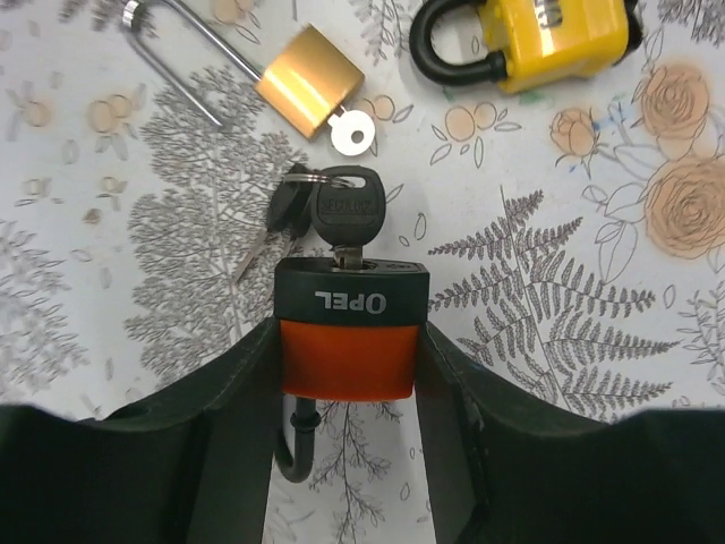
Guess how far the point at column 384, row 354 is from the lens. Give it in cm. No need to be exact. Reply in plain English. The estimated depth of the point at column 384, row 354 from the camera is 13 cm.
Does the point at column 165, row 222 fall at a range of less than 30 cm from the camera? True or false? true
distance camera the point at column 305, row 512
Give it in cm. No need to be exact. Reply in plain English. Along the camera's viewing axis, the point at column 305, row 512 is 19 cm out.
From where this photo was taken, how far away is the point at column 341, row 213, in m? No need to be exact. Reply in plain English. Seen from the camera, the point at column 341, row 213 lies at a depth of 0.13 m.
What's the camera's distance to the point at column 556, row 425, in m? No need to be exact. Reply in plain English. The point at column 556, row 425 lies at roughly 0.06 m from the camera.
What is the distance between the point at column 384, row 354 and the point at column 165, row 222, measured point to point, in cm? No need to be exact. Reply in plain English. distance from the point at column 384, row 354 to the point at column 165, row 222 is roughly 10 cm
